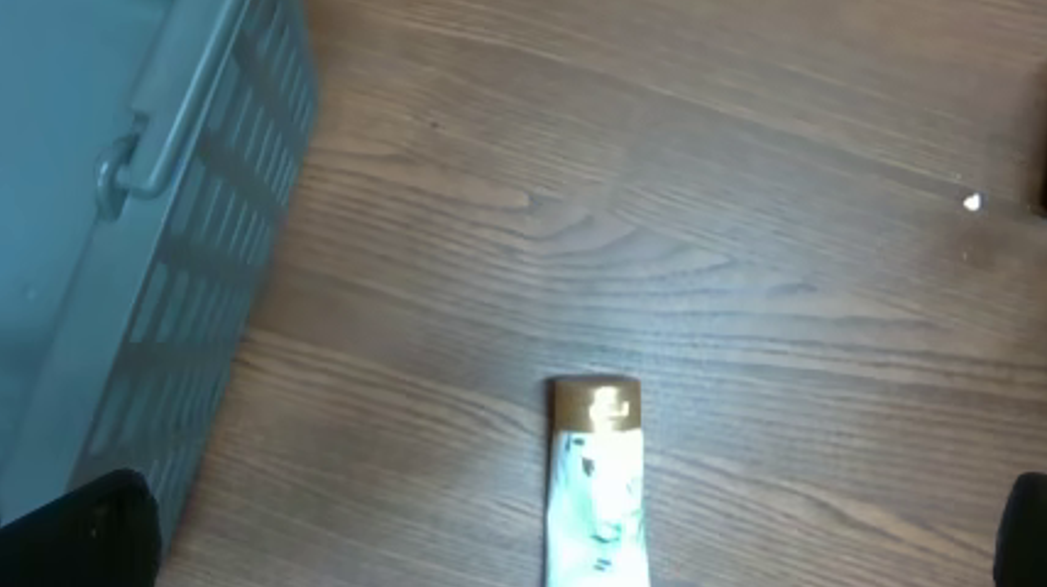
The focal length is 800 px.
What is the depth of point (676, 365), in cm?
47.8
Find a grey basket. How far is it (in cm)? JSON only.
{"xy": [50, 62], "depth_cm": 45.8}
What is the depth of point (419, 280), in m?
0.465
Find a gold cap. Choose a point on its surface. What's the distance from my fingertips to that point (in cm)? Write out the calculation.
Where the fingertips would meet: pixel (559, 517), depth ~ 9.5 cm
Gold cap: pixel (593, 402), depth ~ 43.0 cm
Ahead = object depth - fingertip depth = 43.0 - 9.5 = 33.5 cm
Right of the fingertips ~ 1.5 cm
Down from the fingertips ~ 5.6 cm
Distance = sqrt(ahead**2 + right**2 + down**2) = sqrt(33.5**2 + 1.5**2 + 5.6**2) = 34.0 cm
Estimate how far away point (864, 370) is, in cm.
49.3
